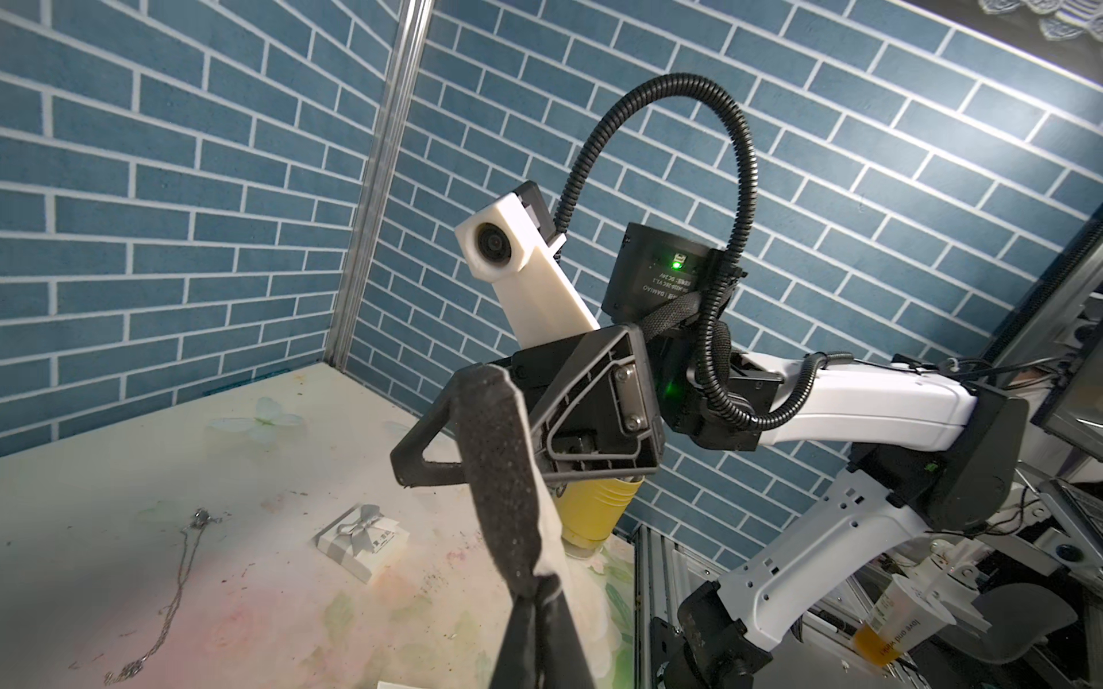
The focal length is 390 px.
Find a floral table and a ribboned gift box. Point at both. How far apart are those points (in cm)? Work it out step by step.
Floral table: at (89, 476), depth ≈ 40.8 cm
Ribboned gift box: at (362, 540), depth ≈ 46.3 cm
Gap in the image plane ≈ 27.9 cm
Depth gap = 46.3 − 40.8 = 5.5 cm
Total distance = √(gap in the image plane² + depth gap²) = √(27.9² + 5.5²) = 28.4 cm
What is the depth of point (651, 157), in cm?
62.1
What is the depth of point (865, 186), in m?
0.561
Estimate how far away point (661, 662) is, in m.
0.503
